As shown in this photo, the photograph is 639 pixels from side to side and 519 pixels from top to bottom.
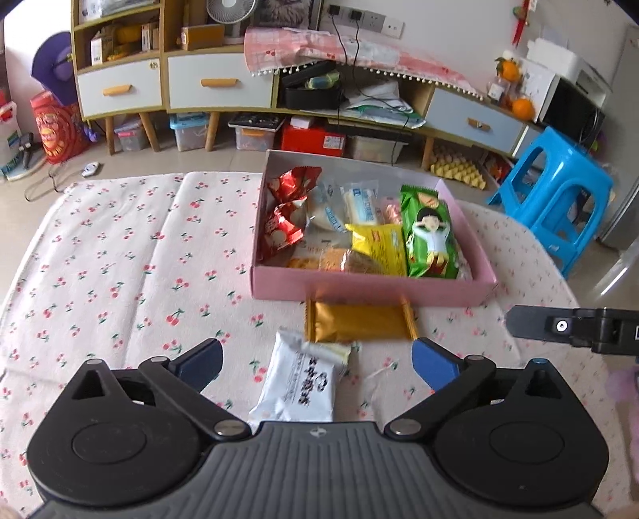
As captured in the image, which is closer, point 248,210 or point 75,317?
point 75,317

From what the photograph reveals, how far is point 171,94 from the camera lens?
78.1cm

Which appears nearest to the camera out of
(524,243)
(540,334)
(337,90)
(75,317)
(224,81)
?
(540,334)

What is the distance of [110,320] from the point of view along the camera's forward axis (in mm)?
220

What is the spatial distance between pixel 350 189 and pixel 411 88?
898 millimetres

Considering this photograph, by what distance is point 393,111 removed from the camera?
0.89 m

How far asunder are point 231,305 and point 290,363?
0.08 meters

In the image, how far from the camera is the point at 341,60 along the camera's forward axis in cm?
76.0

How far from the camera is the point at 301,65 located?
0.77 metres

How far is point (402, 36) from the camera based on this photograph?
2.893ft

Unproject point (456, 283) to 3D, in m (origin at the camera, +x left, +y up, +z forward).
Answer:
(-0.133, -0.011, 0.260)

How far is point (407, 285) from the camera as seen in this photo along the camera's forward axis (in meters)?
0.26

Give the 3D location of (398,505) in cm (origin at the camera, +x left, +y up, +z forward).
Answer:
(-1.4, -4.0, 3.7)

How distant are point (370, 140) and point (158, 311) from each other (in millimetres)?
996

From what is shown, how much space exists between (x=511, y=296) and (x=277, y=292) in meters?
0.29

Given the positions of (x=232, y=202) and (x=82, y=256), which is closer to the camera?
(x=82, y=256)

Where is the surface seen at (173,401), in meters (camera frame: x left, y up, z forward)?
(0.037, -0.033, 0.065)

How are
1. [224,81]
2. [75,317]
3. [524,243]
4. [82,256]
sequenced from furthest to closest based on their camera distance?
[224,81] → [524,243] → [82,256] → [75,317]

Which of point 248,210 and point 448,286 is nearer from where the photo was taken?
point 448,286

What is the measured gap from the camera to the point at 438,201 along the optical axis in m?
0.30

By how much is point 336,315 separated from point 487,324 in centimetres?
17.8

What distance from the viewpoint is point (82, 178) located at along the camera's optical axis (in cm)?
81.8

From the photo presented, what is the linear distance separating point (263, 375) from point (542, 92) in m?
1.37
